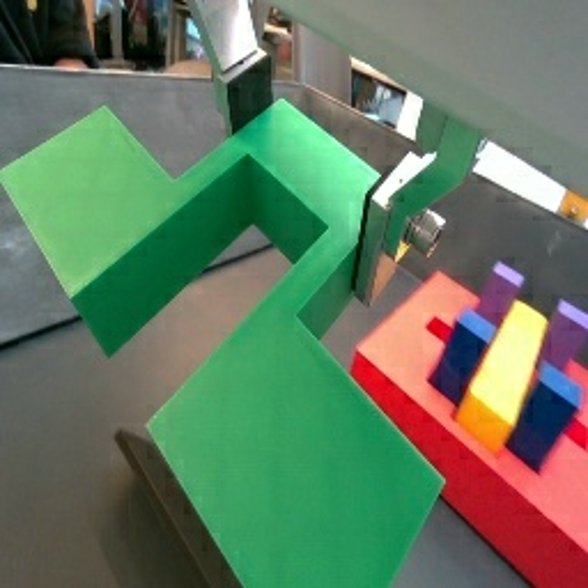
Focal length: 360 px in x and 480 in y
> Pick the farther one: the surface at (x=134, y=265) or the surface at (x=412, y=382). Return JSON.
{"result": "surface at (x=412, y=382)"}
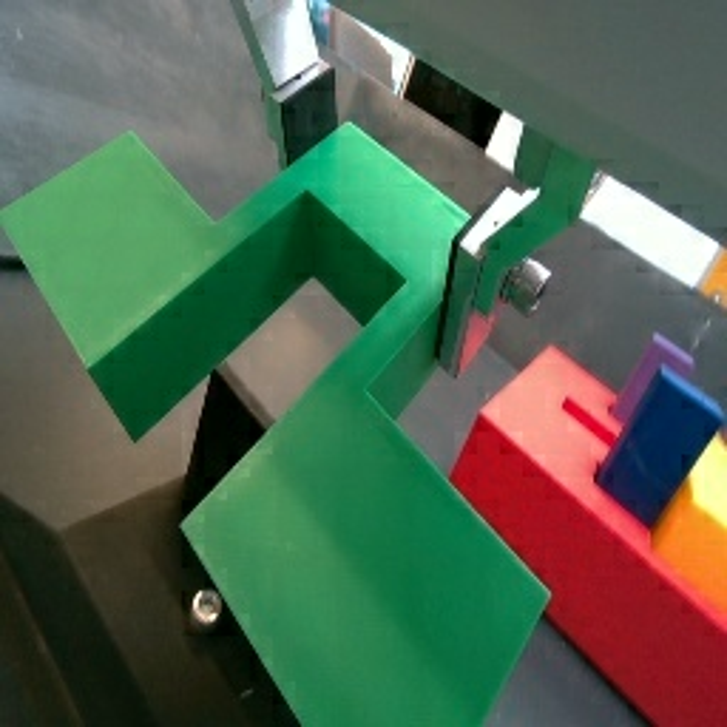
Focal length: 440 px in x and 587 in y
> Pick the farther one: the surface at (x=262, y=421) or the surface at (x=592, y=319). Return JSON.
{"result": "surface at (x=592, y=319)"}
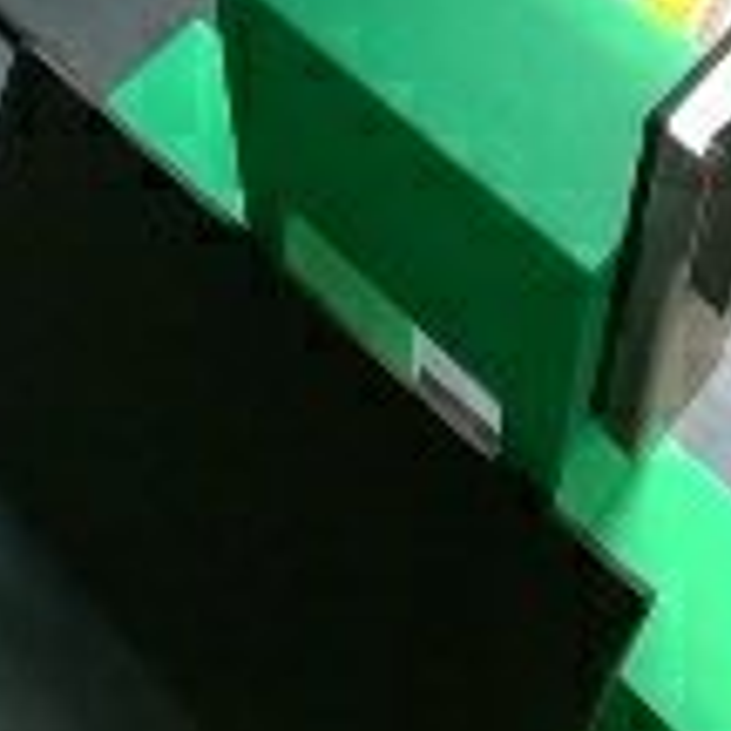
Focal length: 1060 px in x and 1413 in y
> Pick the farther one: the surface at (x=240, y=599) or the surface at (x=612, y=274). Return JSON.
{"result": "surface at (x=240, y=599)"}
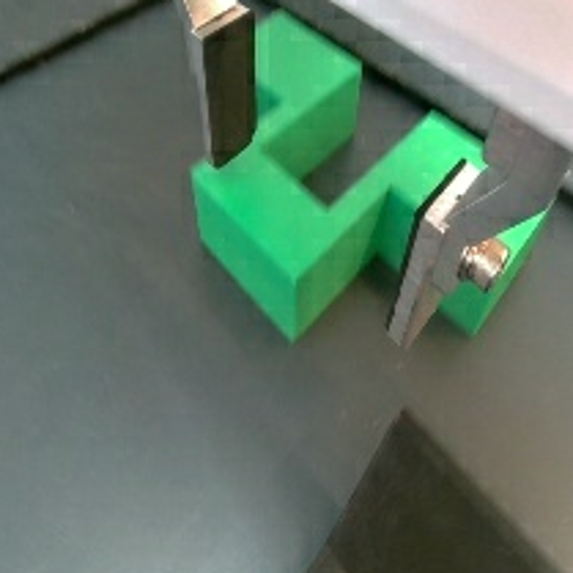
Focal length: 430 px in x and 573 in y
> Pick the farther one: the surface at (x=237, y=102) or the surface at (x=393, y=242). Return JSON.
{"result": "surface at (x=393, y=242)"}
